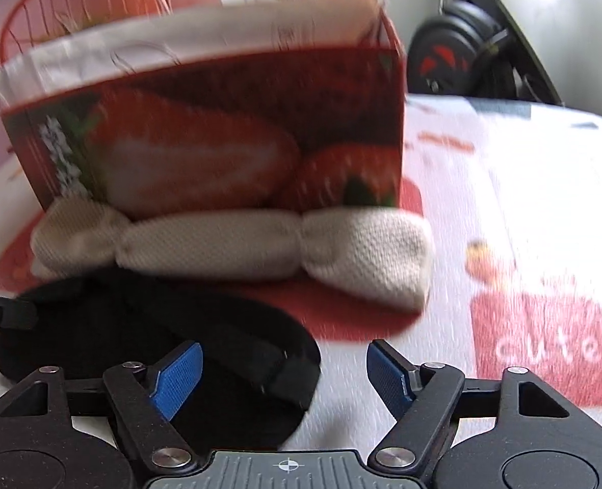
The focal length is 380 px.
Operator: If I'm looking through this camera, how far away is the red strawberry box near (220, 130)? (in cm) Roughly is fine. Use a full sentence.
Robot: The red strawberry box near (220, 130) is at a depth of 22 cm.
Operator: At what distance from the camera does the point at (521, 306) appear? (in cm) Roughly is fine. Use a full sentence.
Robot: From the viewpoint of this photo, the point at (521, 306) is 19 cm away.
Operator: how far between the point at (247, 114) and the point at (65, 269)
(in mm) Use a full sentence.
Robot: The point at (65, 269) lies at a distance from the point at (247, 114) of about 171 mm.
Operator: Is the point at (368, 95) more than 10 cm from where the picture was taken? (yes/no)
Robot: yes
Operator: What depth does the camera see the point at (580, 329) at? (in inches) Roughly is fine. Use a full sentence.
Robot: The range from the camera to the point at (580, 329) is 7 in.
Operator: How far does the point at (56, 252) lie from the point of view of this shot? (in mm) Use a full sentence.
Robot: In camera coordinates, the point at (56, 252) has a depth of 239 mm.
